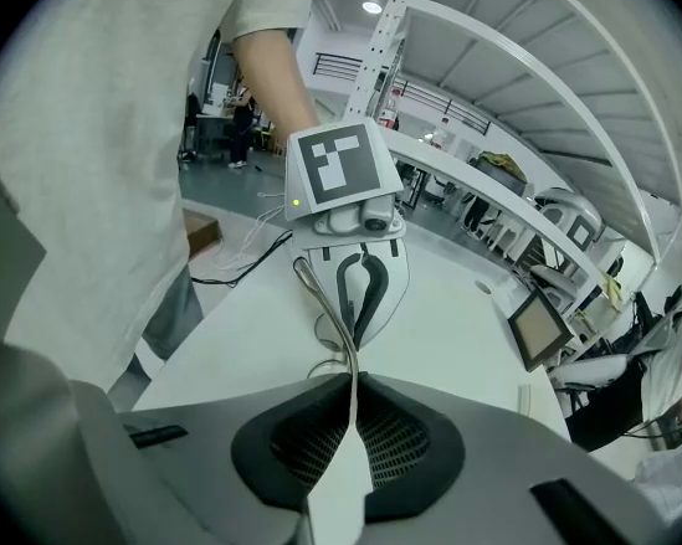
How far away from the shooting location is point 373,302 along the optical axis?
17.7 centimetres

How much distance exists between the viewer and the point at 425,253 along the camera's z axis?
1.669 feet

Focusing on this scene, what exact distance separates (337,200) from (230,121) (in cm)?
424.3

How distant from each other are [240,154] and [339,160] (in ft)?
13.118

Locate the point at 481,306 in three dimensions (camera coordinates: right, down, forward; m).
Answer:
(0.327, 0.078, 0.367)

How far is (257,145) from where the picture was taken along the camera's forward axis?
11.825 ft

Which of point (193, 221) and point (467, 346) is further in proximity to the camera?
point (193, 221)

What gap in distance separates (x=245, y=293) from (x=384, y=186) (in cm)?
21.2

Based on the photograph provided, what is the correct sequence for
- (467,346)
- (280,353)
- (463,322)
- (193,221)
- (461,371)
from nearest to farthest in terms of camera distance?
1. (280,353)
2. (461,371)
3. (467,346)
4. (463,322)
5. (193,221)

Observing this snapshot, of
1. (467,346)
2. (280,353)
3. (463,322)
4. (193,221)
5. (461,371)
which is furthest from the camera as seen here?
(193,221)

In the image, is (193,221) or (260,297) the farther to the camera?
(193,221)

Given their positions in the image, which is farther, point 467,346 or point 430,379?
point 467,346

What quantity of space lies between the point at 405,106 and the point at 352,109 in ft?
19.134

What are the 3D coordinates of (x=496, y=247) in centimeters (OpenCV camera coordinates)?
(306.6, -51.9, 301.6)

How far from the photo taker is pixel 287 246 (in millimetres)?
349

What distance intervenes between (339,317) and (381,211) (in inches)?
3.84

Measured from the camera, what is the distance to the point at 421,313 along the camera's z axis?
0.971 feet

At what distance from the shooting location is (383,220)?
139mm

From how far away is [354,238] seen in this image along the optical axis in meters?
0.165

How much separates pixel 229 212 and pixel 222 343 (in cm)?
210.8

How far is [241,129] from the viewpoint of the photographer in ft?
8.987

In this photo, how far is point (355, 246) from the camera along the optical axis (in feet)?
0.554

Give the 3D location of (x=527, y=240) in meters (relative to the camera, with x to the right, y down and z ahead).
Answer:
(3.427, -0.634, 2.520)
